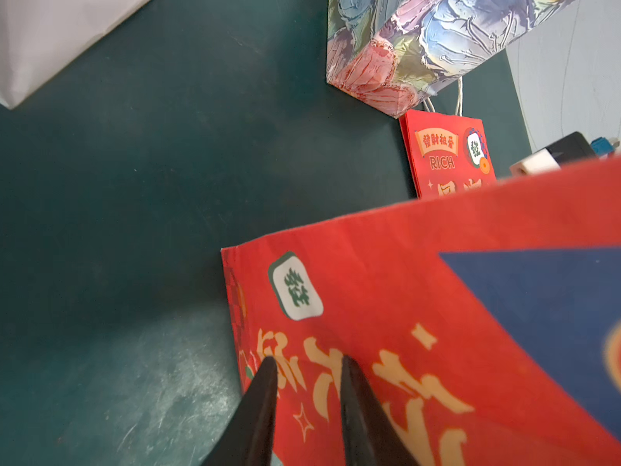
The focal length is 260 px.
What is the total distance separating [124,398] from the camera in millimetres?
153

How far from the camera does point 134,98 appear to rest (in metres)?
0.173

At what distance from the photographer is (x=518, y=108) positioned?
549 millimetres

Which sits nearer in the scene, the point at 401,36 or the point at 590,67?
the point at 401,36

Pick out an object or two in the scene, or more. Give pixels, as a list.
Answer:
- printed red paper (424, 302)

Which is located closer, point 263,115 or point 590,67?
point 263,115

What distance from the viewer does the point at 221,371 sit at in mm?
182

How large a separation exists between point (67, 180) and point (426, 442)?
20.6 cm

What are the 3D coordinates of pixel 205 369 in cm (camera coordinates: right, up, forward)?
(-7.1, -8.5, 17.7)

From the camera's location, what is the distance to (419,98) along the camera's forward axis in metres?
0.283

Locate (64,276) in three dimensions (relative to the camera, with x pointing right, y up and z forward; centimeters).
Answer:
(-13.7, -2.3, 14.5)

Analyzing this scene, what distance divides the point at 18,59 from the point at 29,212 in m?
0.073

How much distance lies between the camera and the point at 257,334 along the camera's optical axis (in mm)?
151

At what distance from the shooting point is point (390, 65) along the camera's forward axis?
240 mm

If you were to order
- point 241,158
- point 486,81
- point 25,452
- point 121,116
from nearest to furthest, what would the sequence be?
point 25,452 < point 121,116 < point 241,158 < point 486,81

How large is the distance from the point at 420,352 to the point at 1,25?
0.695 ft

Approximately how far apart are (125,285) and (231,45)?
19.4 centimetres

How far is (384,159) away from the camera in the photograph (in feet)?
0.989
